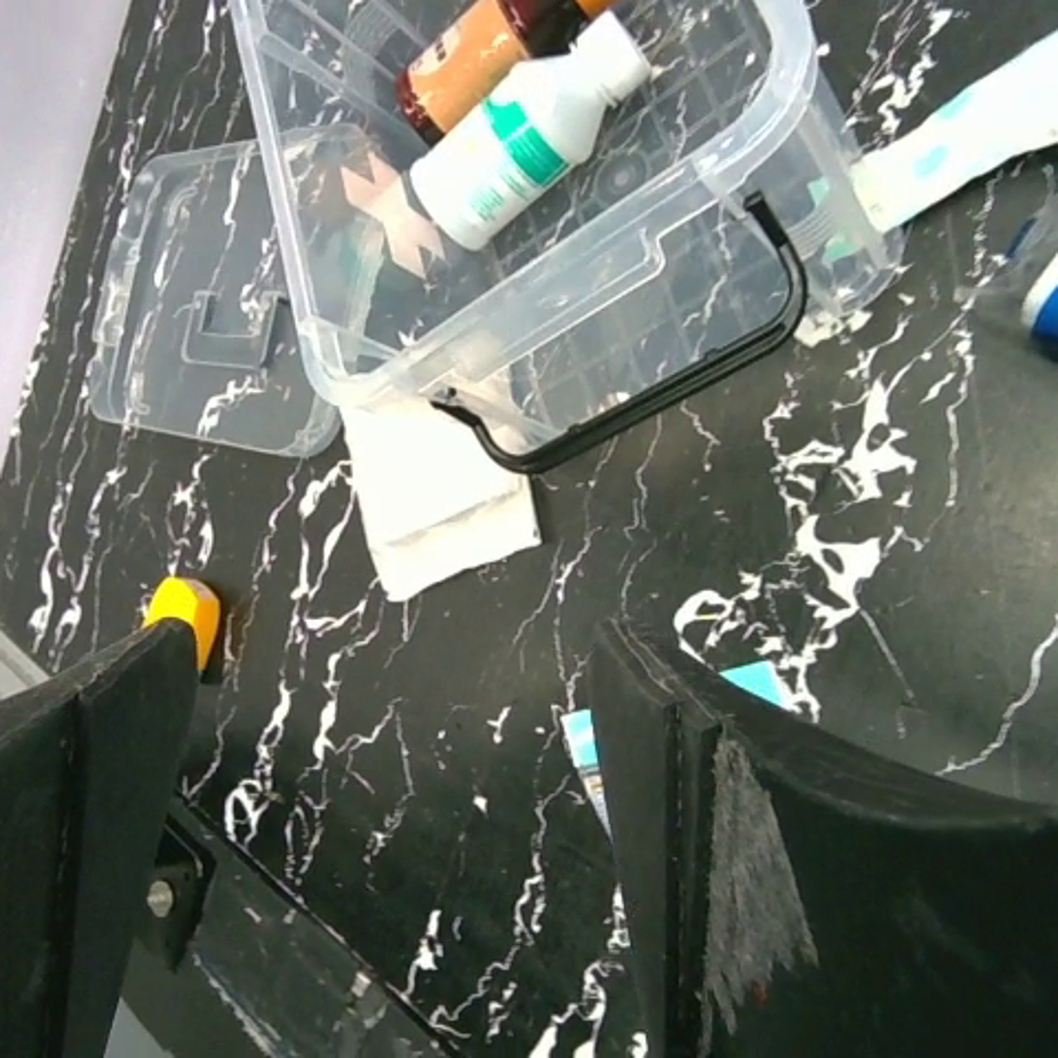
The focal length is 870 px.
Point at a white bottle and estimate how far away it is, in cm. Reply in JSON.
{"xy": [512, 148], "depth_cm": 34.0}
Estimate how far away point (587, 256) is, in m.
0.217
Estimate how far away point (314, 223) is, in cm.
28.6
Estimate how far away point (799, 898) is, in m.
0.068
